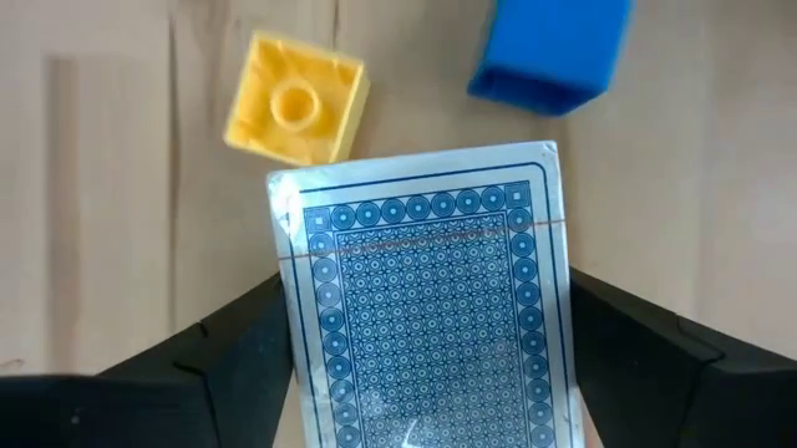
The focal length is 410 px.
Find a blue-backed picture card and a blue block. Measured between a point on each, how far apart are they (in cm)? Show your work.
Blue-backed picture card: at (430, 311), depth ~ 9.0 cm
Blue block: at (548, 50), depth ~ 9.8 cm
Difference across the image ~ 6.8 cm
Depth difference = 9.8 - 9.0 = 0.8 cm
Total distance = sqrt(difference across the image**2 + depth difference**2) = sqrt(6.8**2 + 0.8**2) = 6.8 cm
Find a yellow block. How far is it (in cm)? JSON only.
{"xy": [297, 115], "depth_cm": 11.2}
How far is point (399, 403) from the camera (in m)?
0.092
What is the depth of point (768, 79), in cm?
12.7
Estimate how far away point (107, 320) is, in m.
0.137
